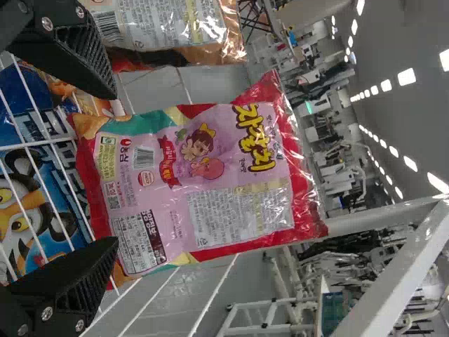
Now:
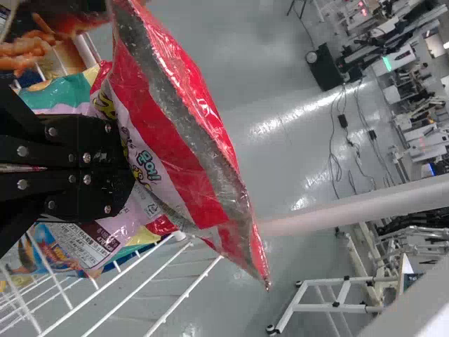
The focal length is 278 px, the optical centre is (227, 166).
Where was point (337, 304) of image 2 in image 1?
[265, 325]
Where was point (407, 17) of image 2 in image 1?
[326, 73]
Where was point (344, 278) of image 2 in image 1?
[272, 300]
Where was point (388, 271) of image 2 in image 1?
[306, 293]
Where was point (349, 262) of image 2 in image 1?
[272, 285]
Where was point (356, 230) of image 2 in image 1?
[280, 255]
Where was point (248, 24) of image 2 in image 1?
hidden
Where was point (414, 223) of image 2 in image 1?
[328, 249]
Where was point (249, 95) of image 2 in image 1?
hidden
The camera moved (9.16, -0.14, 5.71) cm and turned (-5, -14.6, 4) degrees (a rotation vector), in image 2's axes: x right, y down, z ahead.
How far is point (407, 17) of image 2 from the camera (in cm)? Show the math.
Match in image 1: (326, 73)
Lens distortion: small
Corrected for the turn = (326, 73) rotated by (5, 14.6, -4) degrees = (413, 19)
Parallax in x = 413 - 407 = 6 px, too small to triangulate
Estimated depth: about 310.4 cm
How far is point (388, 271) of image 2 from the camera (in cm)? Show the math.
Match in image 1: (306, 293)
Lens distortion: small
Corrected for the turn = (306, 293) rotated by (5, 14.6, -4) degrees = (395, 269)
Parallax in x = 395 - 388 = 7 px, too small to triangulate
Estimated depth: about 320.2 cm
